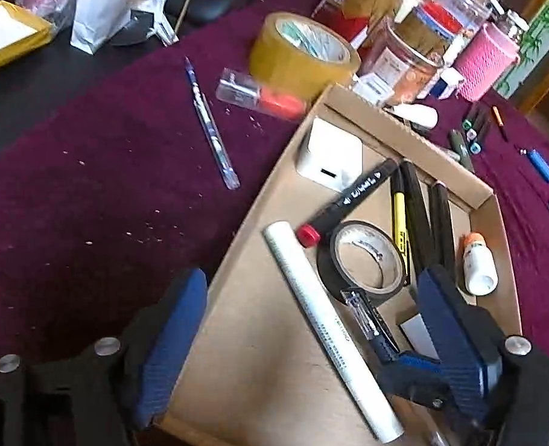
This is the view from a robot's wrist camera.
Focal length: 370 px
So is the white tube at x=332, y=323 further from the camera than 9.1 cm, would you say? Yes
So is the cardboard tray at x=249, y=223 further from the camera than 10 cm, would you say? Yes
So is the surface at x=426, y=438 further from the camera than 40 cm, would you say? No
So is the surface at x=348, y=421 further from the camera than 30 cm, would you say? No
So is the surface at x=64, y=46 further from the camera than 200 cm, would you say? No
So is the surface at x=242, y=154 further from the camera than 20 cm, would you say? Yes
